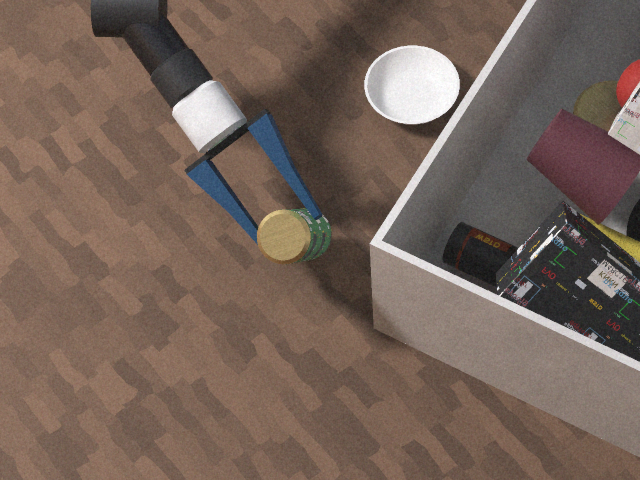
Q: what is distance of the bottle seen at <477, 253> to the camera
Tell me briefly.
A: About 209 centimetres from the camera.
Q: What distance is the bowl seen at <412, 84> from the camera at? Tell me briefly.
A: I'd estimate 225 centimetres.
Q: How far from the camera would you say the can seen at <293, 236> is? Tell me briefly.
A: The depth is 200 centimetres.
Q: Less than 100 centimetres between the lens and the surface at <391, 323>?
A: no
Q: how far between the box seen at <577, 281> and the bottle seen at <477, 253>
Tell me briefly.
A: Roughly 16 centimetres.
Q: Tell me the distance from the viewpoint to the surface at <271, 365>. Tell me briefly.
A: Around 209 centimetres.
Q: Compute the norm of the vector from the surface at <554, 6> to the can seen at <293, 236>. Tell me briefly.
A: ~41 centimetres
